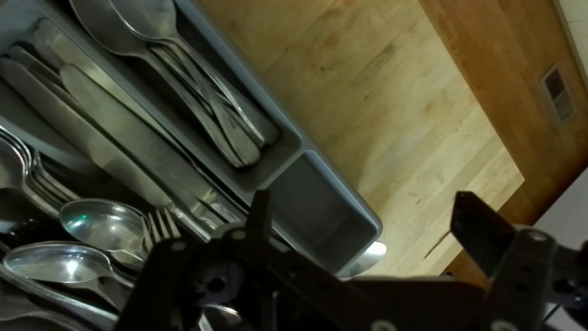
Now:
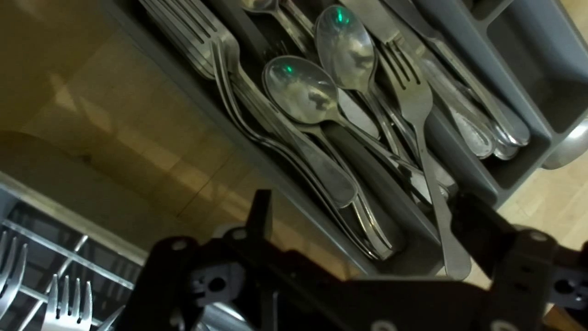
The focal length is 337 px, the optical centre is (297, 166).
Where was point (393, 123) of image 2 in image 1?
hidden
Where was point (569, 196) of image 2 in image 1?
hidden
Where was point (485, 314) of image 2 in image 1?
on the gripper
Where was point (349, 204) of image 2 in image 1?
out of view
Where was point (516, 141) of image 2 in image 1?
hidden
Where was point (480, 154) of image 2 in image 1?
hidden
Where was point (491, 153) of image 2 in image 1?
hidden
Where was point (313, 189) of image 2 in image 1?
out of view
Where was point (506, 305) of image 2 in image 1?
on the gripper
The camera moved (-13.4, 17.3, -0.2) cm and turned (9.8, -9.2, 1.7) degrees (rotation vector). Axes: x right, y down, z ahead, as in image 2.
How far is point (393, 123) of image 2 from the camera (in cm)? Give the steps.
Match in image 1: hidden, so can't triangulate
Depth by eye ~ 27.2 cm
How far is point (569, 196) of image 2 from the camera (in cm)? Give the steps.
Match in image 1: hidden, so can't triangulate
Depth by eye ~ 33.9 cm
